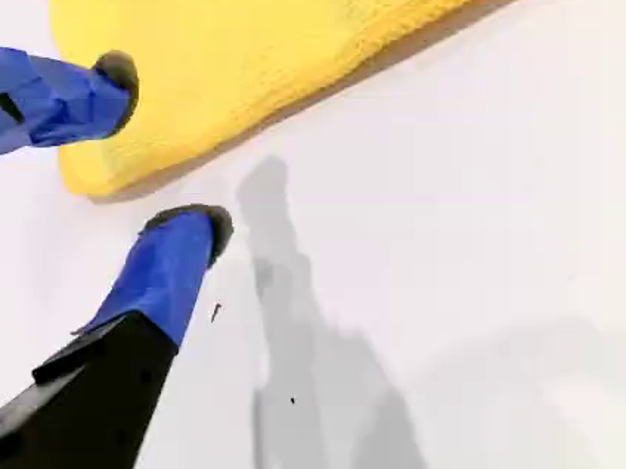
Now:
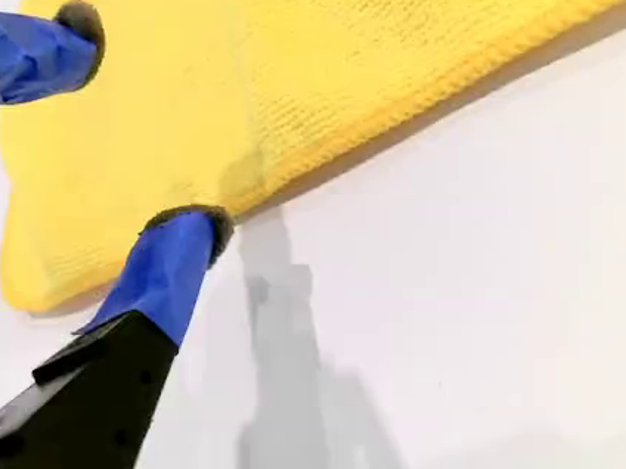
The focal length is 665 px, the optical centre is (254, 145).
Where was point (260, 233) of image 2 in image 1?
[341, 102]
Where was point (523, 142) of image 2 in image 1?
out of view
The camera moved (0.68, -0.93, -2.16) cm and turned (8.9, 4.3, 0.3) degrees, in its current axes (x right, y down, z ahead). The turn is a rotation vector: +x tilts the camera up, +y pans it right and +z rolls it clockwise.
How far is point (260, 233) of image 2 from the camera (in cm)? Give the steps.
Match in image 1: (341, 102)
Lens distortion: small
Without the rotation = (341, 102) rotated by (-8.9, -4.3, -0.3) degrees = (291, 205)
Shift in x = 291 − 260 = 31 px
Pixels from centre = 291 − 254 = 37 px
Depth = (focal length × move right − pixels from centre × move ahead) / shift = (665 × 0.68 − 37 × (-2.16)) / 31 = (452.2 − (-79.92)) / 31 = 532.12 / 31 = 17.2 cm
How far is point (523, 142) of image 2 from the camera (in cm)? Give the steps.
Match in image 1: out of view, so can't triangulate
Depth by eye ≈ 13.0 cm
